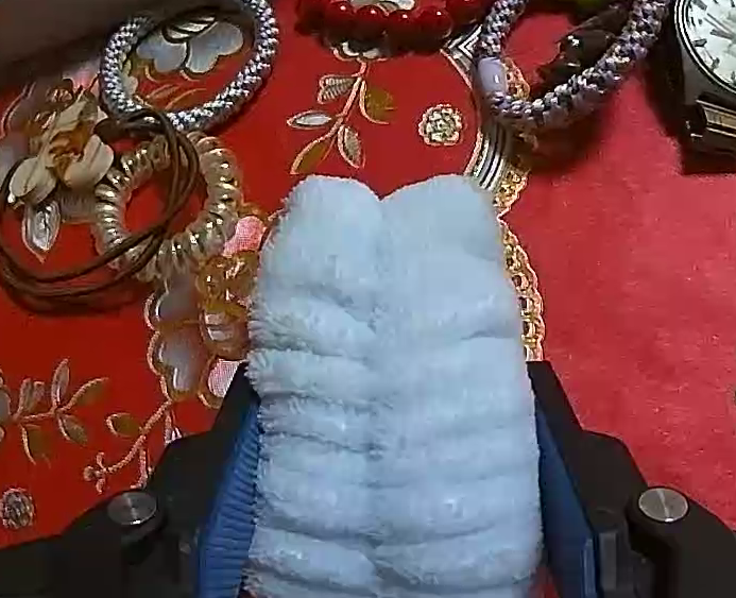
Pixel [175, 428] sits 6 inches from the camera.
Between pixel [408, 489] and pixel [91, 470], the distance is 3 inches.
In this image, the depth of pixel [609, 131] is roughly 6 inches.
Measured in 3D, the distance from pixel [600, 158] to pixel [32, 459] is 6 inches.
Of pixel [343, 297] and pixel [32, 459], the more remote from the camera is pixel [32, 459].
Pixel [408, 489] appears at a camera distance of 4 inches.
